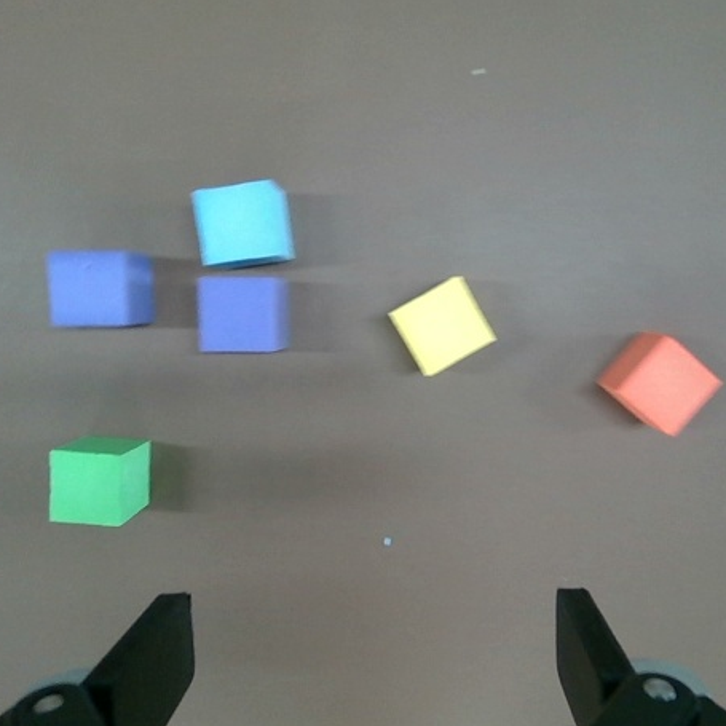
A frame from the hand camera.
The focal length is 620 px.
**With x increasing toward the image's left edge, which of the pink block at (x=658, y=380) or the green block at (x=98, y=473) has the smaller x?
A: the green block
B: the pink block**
B

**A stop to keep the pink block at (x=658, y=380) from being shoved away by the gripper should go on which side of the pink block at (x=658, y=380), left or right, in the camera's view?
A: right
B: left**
A

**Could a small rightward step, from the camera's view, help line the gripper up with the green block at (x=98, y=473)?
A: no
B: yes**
A

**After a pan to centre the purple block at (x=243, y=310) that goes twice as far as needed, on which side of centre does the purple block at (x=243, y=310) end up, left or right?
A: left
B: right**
B

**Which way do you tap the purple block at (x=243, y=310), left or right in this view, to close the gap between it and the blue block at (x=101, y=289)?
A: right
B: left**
B

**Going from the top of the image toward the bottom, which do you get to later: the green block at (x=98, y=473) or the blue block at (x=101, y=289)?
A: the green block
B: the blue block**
A

